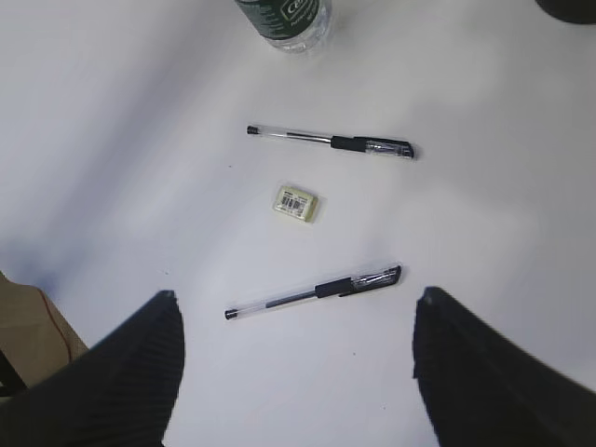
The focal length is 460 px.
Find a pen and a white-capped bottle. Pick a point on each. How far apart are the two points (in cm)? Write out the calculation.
Pen: pixel (348, 286), depth ~ 34.9 cm
White-capped bottle: pixel (292, 25), depth ~ 37.1 cm
Offset across the image ~ 21.2 cm
Depth offset = 37.1 - 34.9 = 2.2 cm
Total distance = sqrt(offset across the image**2 + depth offset**2) = sqrt(21.2**2 + 2.2**2) = 21.3 cm
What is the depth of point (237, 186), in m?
0.413
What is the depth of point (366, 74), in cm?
38.7
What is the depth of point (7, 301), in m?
0.484
